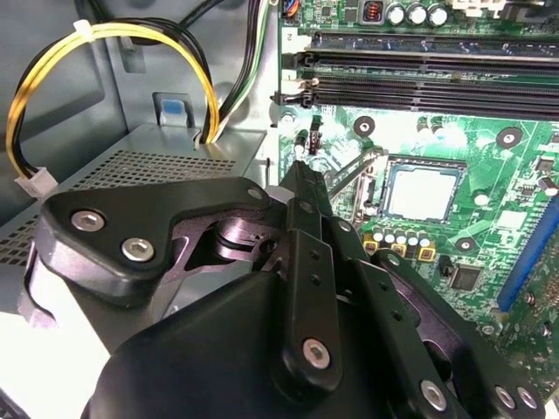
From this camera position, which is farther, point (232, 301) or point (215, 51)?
point (215, 51)

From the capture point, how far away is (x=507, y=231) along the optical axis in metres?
0.213

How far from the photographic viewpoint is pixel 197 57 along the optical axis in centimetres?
15.3

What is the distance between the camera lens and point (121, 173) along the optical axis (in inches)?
6.99

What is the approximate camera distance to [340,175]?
0.214 m

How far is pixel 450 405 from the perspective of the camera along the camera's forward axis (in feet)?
0.213

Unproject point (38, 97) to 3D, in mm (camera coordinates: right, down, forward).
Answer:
(-115, -53, 163)

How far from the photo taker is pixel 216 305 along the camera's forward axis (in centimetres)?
7.2

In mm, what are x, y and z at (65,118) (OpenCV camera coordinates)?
(-115, -48, 183)

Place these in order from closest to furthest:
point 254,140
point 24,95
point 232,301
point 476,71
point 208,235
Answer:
point 232,301 → point 208,235 → point 24,95 → point 476,71 → point 254,140

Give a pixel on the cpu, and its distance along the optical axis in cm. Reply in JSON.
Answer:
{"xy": [423, 190], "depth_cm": 20.2}

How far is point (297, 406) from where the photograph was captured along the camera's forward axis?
0.197 ft

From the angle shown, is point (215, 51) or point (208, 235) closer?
point (208, 235)

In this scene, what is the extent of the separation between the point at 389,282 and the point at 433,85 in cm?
11.7

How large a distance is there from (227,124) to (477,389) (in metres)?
0.185

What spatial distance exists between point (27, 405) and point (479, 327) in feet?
0.942

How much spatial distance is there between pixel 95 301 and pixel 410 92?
0.166 meters

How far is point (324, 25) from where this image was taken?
16.9cm

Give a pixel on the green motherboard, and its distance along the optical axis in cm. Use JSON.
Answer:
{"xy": [489, 253], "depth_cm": 22.4}

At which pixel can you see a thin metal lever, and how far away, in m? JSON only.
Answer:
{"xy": [349, 174], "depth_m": 0.212}
